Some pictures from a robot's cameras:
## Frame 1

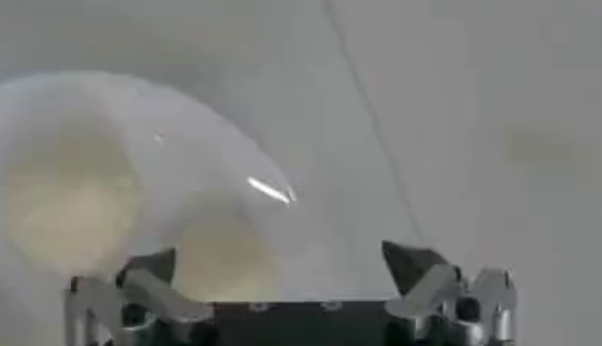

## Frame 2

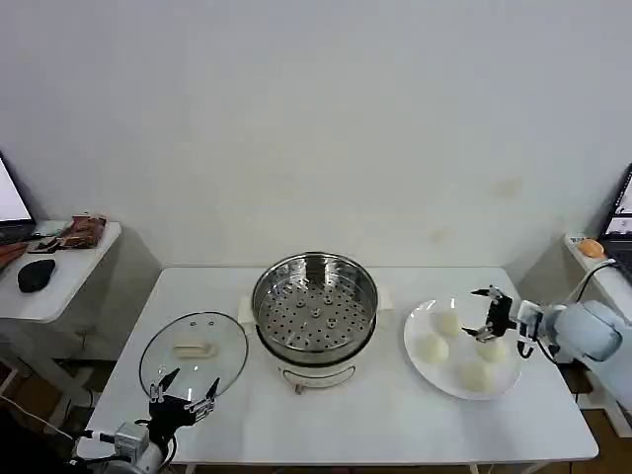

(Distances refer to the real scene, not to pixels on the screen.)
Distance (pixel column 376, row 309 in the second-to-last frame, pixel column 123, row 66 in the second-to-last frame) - 290 millimeters
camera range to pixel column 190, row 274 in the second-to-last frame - 335 millimeters
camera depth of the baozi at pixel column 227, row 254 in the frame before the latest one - 357 millimeters
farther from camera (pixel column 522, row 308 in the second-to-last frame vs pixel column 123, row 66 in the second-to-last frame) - pixel column 522, row 308 in the second-to-last frame
